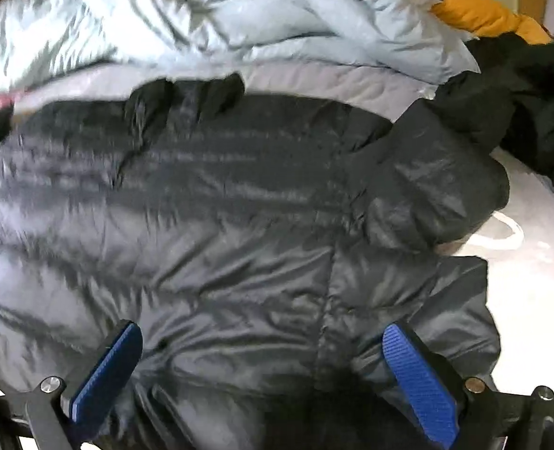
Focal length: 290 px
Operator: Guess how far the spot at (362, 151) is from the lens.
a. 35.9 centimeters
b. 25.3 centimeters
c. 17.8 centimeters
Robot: b
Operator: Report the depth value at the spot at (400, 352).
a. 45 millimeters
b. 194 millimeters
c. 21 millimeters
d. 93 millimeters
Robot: d
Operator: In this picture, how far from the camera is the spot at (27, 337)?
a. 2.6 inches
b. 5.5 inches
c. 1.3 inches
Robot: b
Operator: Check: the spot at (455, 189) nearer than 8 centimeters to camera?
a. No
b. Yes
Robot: a
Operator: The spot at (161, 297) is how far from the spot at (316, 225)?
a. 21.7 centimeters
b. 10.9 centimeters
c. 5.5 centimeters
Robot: b
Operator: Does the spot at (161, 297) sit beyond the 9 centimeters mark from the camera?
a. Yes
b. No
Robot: a
